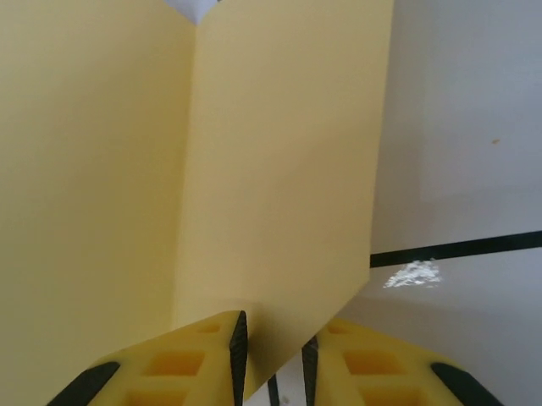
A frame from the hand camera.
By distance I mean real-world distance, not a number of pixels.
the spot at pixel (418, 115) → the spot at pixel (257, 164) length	2 inches
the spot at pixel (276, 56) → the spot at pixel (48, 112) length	3 inches
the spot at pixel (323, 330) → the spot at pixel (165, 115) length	4 inches
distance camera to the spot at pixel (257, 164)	4 inches
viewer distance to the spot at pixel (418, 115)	4 inches
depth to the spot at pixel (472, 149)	4 inches
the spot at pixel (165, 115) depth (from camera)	5 inches
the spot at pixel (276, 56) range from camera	4 inches
